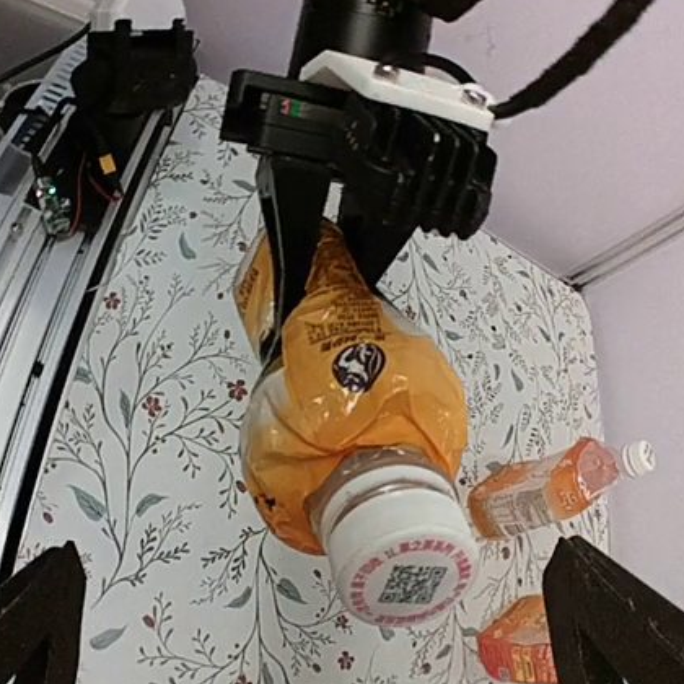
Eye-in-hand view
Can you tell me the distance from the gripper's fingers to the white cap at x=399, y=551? 1.7 centimeters.
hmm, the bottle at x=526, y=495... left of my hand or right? Right.
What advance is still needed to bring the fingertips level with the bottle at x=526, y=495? 27.6 centimeters.
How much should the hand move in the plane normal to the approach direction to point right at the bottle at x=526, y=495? Right by 20.2 centimeters, down by 27.4 centimeters.
